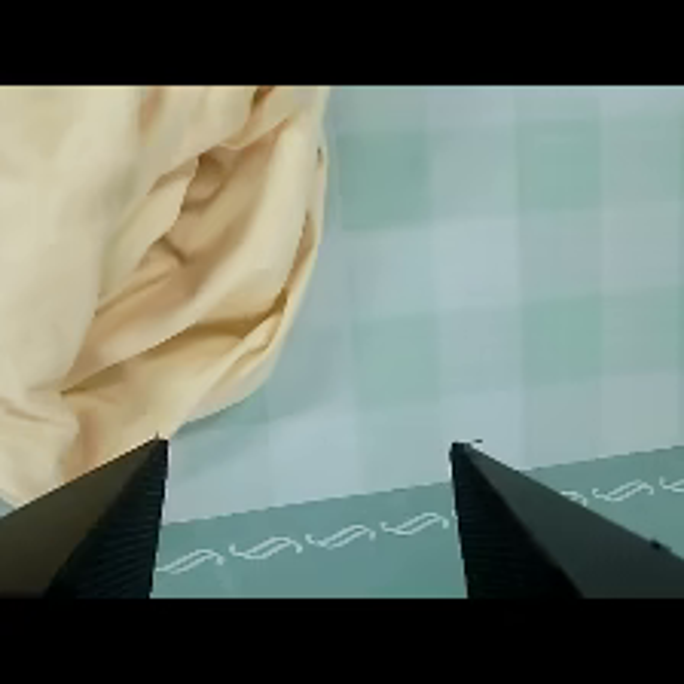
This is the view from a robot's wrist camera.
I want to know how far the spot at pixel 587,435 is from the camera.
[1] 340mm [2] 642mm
[1]
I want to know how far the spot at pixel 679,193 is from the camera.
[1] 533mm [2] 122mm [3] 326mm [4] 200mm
[3]
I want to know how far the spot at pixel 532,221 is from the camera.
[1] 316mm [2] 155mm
[1]
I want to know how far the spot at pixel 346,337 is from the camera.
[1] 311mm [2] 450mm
[1]
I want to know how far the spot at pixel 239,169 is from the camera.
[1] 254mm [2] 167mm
[1]
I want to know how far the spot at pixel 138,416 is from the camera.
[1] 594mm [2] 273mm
[2]
